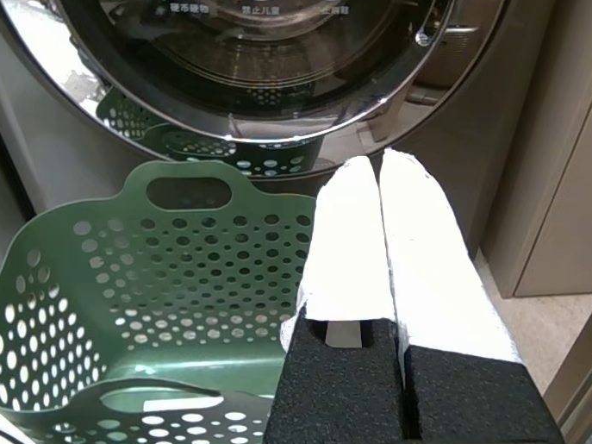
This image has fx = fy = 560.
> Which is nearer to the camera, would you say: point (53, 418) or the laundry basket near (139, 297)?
point (53, 418)
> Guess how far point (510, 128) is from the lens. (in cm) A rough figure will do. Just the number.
74
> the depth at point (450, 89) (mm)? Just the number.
654
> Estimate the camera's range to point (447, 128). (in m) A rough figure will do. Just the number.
0.70
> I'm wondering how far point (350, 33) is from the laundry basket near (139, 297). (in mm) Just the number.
464
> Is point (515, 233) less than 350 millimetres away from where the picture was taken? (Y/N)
N
